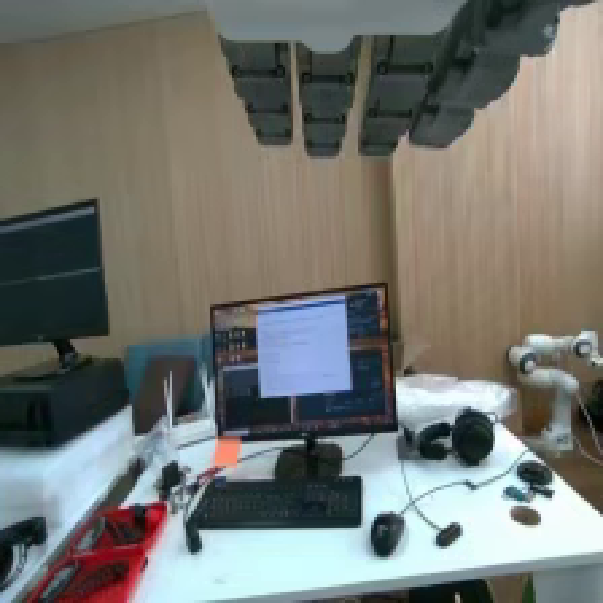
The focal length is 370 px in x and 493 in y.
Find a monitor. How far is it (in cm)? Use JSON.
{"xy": [305, 364], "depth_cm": 108.8}
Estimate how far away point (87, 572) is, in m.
0.810
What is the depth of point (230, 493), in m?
1.012
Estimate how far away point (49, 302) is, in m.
1.207
